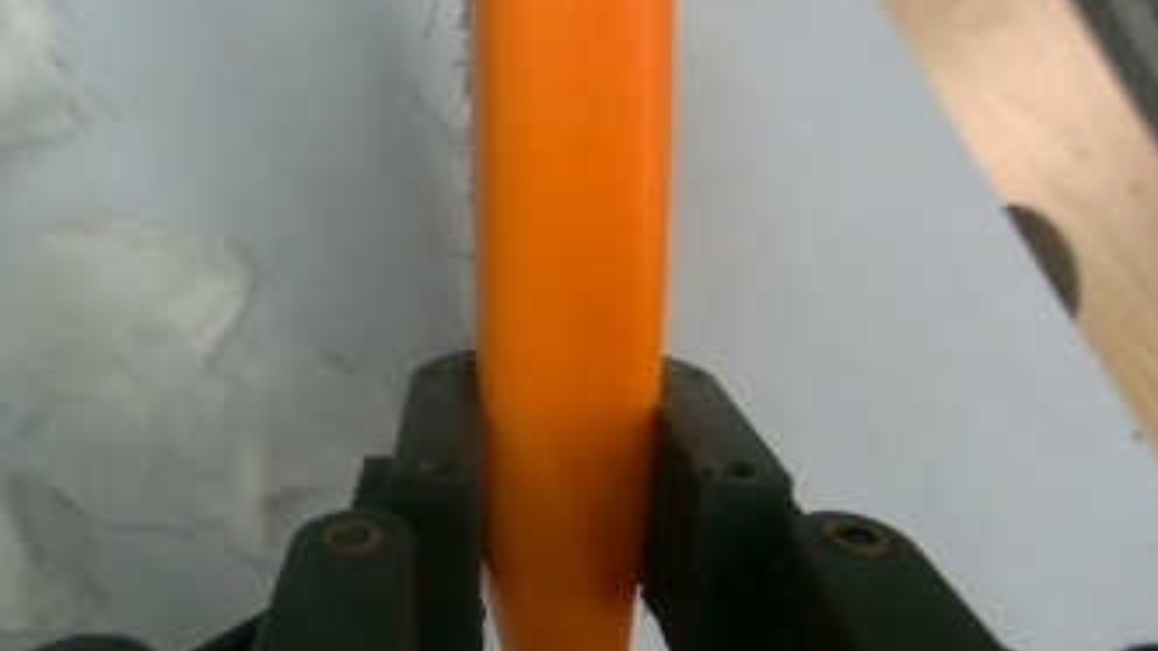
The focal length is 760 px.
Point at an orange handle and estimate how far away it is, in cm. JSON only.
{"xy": [568, 8], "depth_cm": 7.7}
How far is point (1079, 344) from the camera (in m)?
0.232
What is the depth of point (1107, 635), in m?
0.222
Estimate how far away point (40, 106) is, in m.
0.159
